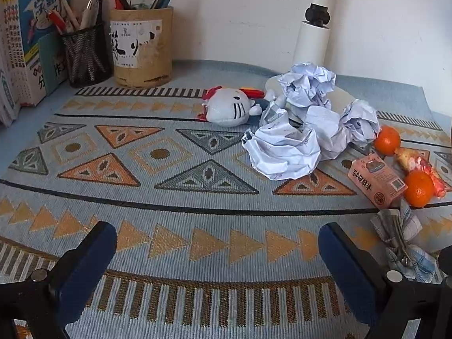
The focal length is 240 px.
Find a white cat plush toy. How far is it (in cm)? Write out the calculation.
Pixel: (228, 106)
Edges: (229, 127), (232, 88)
Apparent span = sqrt((232 - 229)^2 + (127 - 88)^2) = 39 px
Real span ≈ 4.4 cm
Depth = focal length * real span / apparent span = 240 * 4.4 / 39 = 27.1 cm
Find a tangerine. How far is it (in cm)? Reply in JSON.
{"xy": [420, 190], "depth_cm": 17.7}
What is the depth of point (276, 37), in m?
0.375
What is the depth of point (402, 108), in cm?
37.9
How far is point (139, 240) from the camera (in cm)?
15.8
